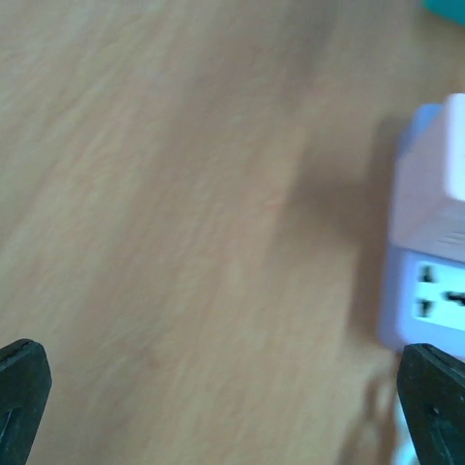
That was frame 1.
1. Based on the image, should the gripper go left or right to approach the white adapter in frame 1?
Right
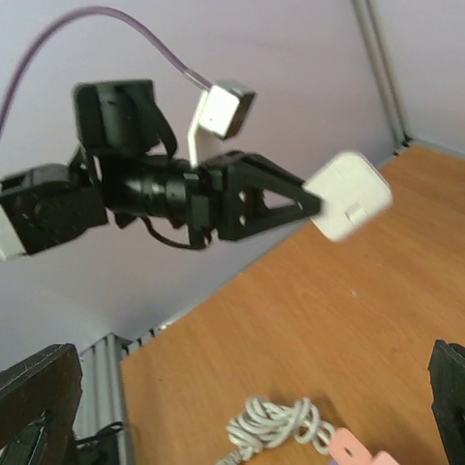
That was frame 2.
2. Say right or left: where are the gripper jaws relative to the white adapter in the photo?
Left
